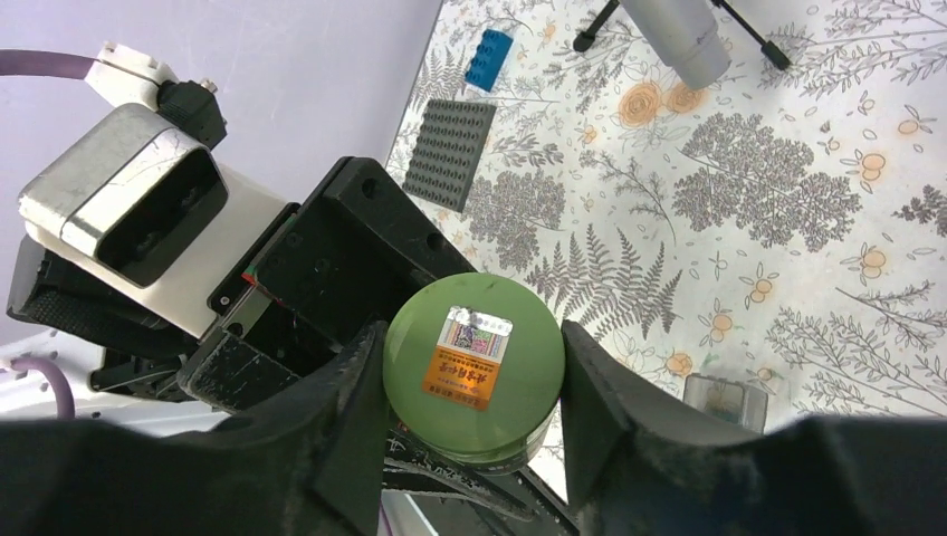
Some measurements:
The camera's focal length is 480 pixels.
how wide would u say the orange sticker is
Reply in plain English.
Answer:
Width-wise, the orange sticker comes in at 1.8 cm.
Depth estimate for the dark studded baseplate, please. Reply in plain English.
Answer:
The depth at the dark studded baseplate is 59.4 cm.
What gripper opening do I need for the green pill bottle? Reply in plain English.
Answer:
The green pill bottle has a width of 4.7 cm.
How far is the dark studded baseplate at (455,127) away from the blue brick at (495,45)? Reply in plain English.
Answer:
From the dark studded baseplate at (455,127) to the blue brick at (495,45) it is 10.5 cm.
